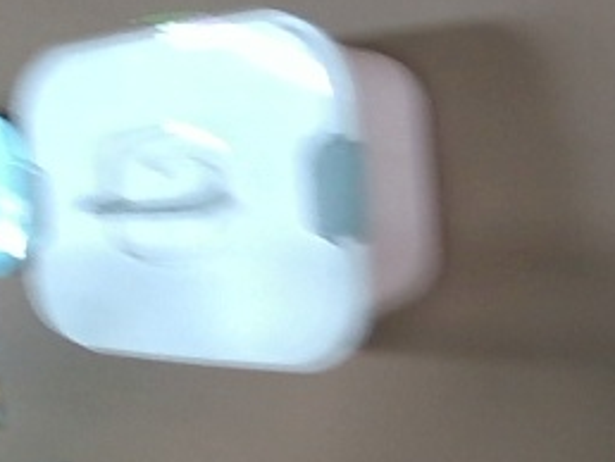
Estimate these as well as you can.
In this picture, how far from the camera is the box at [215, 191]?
Approximately 0.655 meters

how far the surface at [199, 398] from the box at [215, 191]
Approximately 0.331 meters

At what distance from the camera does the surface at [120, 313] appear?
Approximately 0.735 meters

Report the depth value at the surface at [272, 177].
Approximately 0.618 meters

